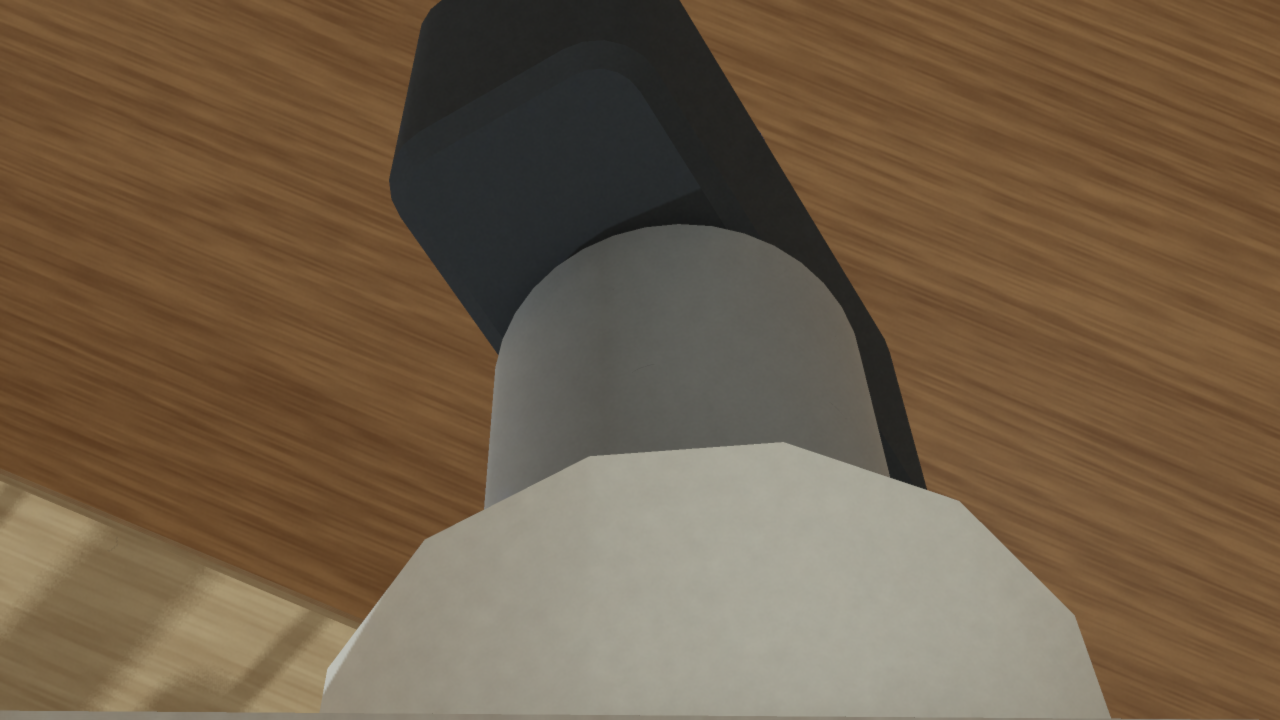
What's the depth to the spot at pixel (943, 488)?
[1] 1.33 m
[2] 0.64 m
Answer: 1
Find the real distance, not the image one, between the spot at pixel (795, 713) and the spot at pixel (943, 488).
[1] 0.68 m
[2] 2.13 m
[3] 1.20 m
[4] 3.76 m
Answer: 3
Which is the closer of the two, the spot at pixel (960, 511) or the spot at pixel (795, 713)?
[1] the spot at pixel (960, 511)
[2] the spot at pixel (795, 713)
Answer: 2
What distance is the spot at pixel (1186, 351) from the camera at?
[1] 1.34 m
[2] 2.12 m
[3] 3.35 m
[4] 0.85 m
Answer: 1
